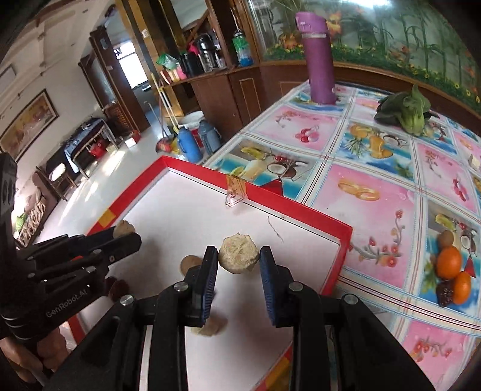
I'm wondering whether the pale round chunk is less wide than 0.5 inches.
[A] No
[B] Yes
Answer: A
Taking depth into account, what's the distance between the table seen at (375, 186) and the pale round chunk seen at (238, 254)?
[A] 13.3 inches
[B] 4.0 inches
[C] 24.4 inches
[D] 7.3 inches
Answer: D
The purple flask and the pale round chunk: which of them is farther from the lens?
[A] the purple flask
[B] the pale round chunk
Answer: A
